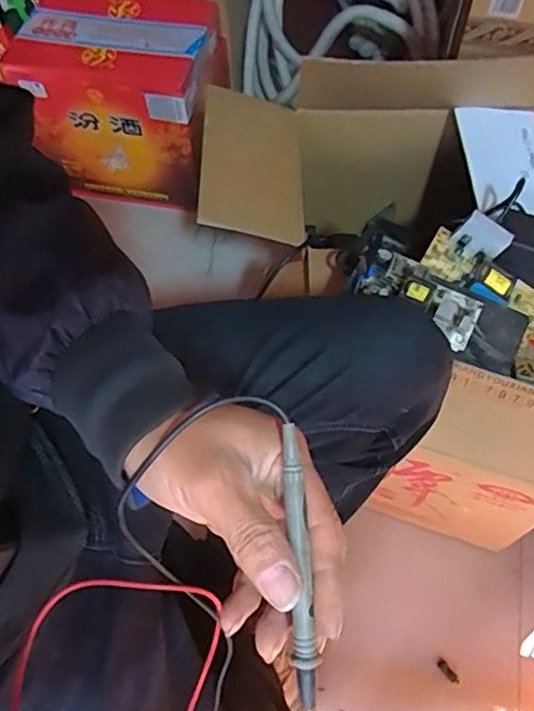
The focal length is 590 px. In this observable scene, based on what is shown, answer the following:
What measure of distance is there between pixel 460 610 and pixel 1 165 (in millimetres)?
808

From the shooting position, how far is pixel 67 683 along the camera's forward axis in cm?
47.8

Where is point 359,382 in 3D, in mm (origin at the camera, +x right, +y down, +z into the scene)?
(78, 22, 492)

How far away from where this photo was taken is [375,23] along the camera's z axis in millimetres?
1201

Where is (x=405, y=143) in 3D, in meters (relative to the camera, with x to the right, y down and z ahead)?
(0.226, -0.344, 0.962)

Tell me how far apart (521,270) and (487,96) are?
1.080 feet

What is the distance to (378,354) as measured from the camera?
494mm

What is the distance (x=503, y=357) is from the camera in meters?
0.602

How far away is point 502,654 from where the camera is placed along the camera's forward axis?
30.89 inches

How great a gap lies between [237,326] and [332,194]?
60.4 centimetres

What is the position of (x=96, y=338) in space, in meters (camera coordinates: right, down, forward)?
(-0.091, -0.009, 0.319)

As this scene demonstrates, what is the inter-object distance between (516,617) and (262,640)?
677 mm

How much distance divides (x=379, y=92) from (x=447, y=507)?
0.594 metres

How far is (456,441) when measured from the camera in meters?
0.624

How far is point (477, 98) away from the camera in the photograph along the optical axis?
0.880m

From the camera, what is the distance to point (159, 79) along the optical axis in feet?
3.173

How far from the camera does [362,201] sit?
3.483 feet

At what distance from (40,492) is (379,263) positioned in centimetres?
39.7
